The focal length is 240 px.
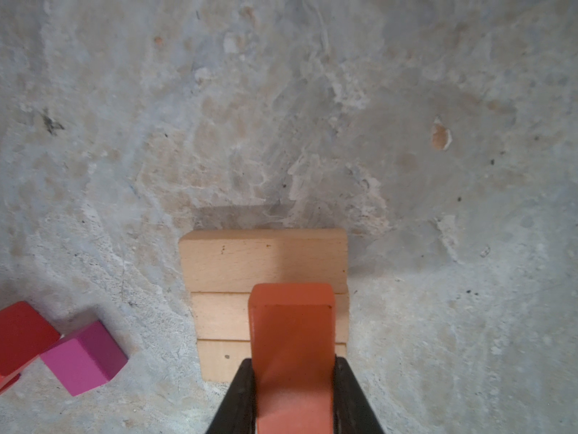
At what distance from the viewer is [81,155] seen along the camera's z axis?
122 mm

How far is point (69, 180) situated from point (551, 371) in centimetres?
26.2

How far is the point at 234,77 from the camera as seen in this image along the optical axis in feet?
0.350

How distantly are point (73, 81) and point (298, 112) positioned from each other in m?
0.101

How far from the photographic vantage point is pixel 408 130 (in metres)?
0.103

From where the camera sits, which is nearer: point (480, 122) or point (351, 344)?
point (480, 122)

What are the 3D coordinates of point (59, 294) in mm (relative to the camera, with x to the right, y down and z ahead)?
(-132, 41, 141)

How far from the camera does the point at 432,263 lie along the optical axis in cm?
11.3

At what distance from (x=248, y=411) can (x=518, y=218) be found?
131 millimetres

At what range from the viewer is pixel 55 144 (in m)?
0.122

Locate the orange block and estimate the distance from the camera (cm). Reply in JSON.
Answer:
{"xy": [293, 338], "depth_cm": 8.0}

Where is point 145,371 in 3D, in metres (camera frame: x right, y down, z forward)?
(-0.089, 0.089, 0.147)

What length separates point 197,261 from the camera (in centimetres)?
11.1

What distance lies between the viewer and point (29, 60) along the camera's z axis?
11.5 cm

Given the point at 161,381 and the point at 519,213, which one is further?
the point at 161,381

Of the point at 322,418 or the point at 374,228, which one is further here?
the point at 374,228

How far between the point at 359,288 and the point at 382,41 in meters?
0.100

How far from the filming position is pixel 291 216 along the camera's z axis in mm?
117
